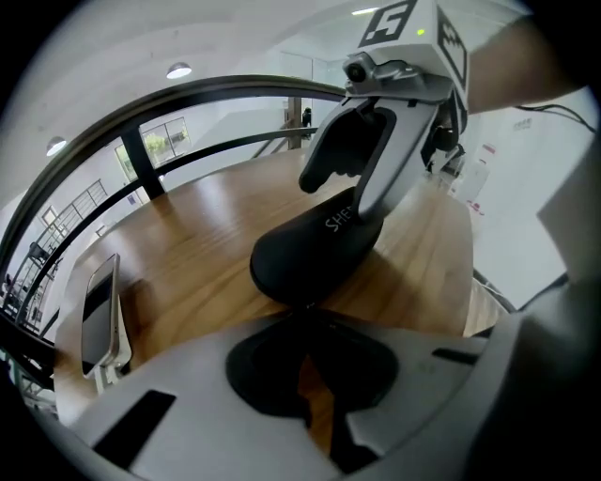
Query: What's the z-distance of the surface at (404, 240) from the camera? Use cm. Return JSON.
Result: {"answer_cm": 16.9}
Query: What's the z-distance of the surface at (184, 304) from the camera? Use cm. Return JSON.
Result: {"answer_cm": 10.9}
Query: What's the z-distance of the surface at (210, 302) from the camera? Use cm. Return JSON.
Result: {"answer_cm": 11.4}
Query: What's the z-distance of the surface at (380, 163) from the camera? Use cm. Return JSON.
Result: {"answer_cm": 7.4}
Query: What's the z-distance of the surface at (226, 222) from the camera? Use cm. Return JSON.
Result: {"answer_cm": 19.8}
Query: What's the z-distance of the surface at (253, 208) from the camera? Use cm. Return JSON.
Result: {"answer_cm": 22.2}
